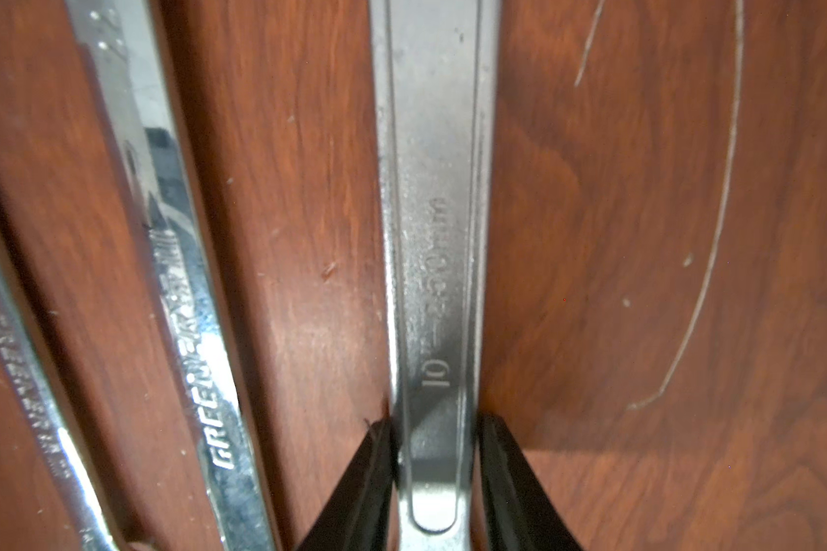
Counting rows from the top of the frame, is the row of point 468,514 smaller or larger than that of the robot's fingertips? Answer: larger
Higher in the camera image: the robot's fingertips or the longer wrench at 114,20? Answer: the longer wrench at 114,20
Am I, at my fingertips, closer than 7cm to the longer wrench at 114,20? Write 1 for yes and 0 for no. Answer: 0
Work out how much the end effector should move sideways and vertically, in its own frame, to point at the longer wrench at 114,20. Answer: left 6.6cm / up 9.7cm
